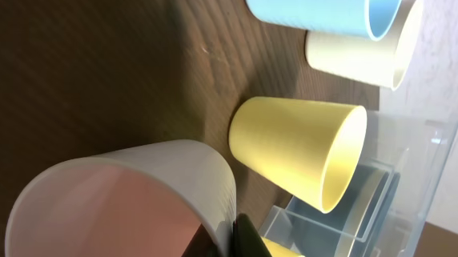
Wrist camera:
[request] will need to grip the yellow cup at (296, 138), how wide is it
Report lengths in centimeters. A rough figure will do.
[reply] The yellow cup at (296, 138): about 6 cm.
[request] I'm wondering how far the yellow cup at (296, 138) is from the blue cup at (348, 13). Report lengths in centimeters. A rough figure will do.
[reply] Looks like 7 cm.
[request] Let me know the depth of the yellow cup at (296, 138). Report lengths in centimeters. A rough figure will do.
[reply] 16 cm.
[request] How long is the yellow cup at (296, 138), measured along its longest visible side, in centimeters? A rough figure will do.
[reply] About 10 cm.
[request] Depth of the blue cup at (348, 13) from the viewer, in centimeters? A rough figure will do.
[reply] About 13 cm.
